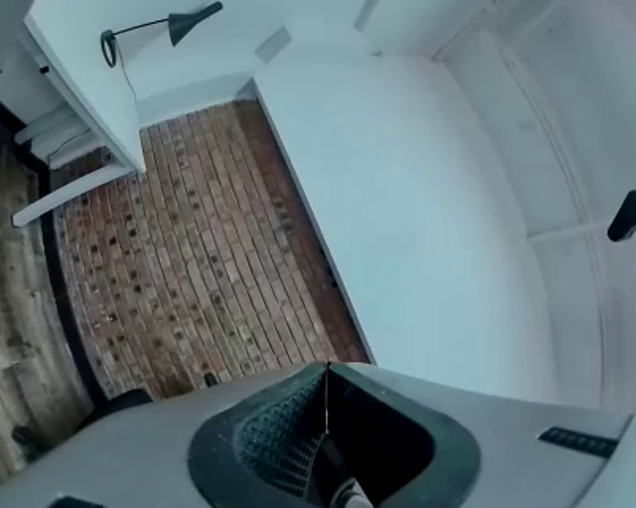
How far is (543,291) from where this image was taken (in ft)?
4.730

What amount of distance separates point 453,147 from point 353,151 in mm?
752

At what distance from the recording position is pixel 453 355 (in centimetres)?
115.6

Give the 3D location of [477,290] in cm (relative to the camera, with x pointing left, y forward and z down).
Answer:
(-94.0, 124.8, 22.2)

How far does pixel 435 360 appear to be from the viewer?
1.127 meters

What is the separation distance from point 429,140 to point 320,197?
0.844 m

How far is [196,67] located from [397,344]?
1.722 meters

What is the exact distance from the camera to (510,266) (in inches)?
53.36

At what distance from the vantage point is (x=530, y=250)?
4.740 feet

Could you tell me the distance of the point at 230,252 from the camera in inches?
42.11

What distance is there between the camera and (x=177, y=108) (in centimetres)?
103.8

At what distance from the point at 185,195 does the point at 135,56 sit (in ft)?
2.374

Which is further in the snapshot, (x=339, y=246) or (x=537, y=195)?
(x=537, y=195)

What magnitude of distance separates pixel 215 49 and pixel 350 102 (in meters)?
0.776

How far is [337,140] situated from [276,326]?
3.181ft

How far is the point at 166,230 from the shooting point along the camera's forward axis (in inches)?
39.41

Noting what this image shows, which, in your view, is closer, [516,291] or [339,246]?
[339,246]

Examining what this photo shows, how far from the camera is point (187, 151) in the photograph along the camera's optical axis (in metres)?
1.070

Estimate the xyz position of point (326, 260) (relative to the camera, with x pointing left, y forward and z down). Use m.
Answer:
(-0.043, 1.191, 0.032)

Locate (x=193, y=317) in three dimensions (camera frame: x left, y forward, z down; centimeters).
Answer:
(55.6, 98.8, 28.6)

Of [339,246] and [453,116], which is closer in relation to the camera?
[339,246]
